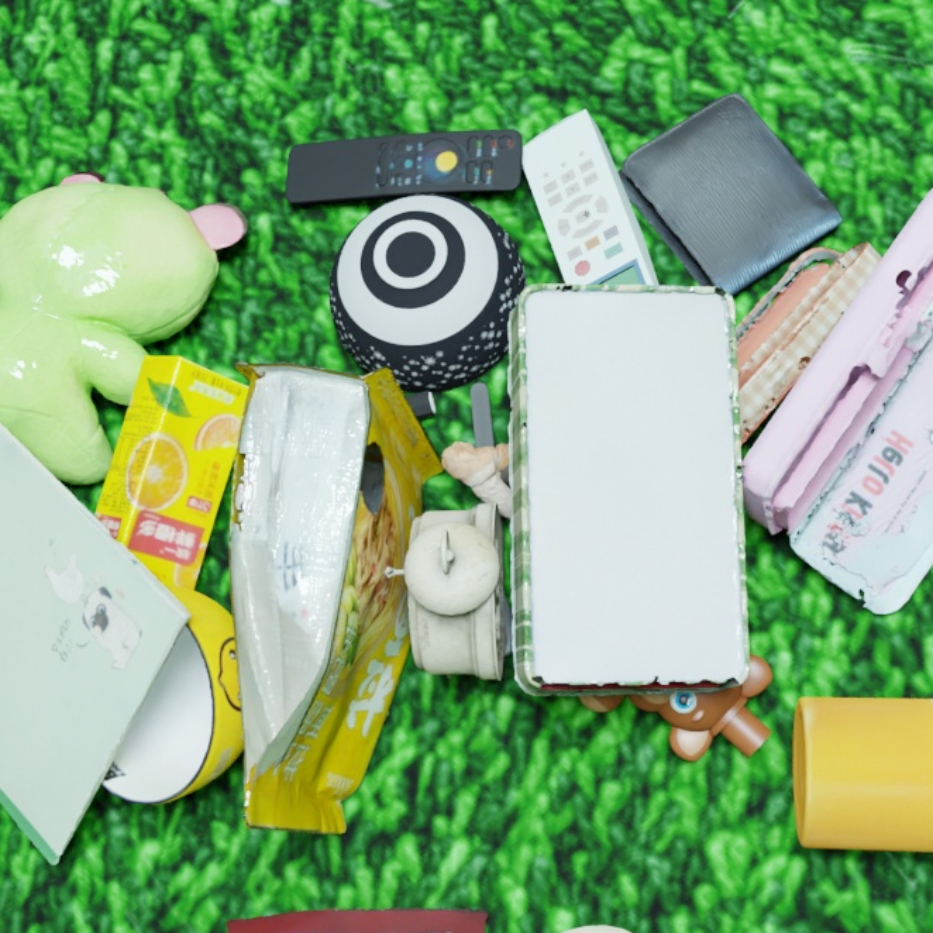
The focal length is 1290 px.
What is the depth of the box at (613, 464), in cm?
65.0
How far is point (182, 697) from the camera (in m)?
0.675
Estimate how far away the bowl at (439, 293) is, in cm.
76.3
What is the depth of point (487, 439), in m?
0.741
